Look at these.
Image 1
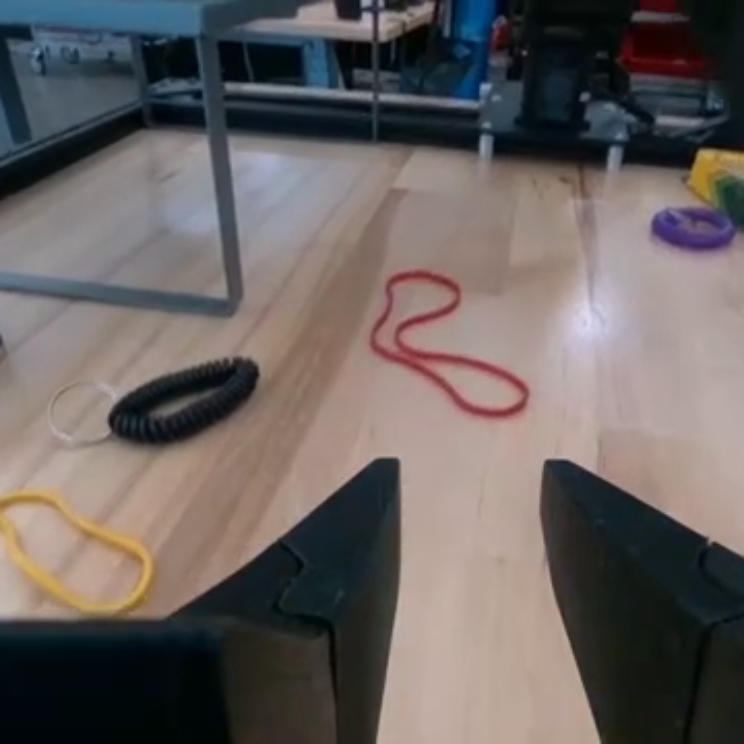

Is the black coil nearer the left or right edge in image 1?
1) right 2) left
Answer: 2
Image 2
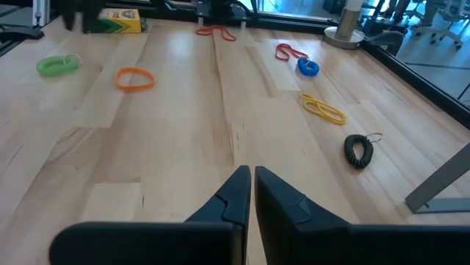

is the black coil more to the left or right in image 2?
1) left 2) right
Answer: 2
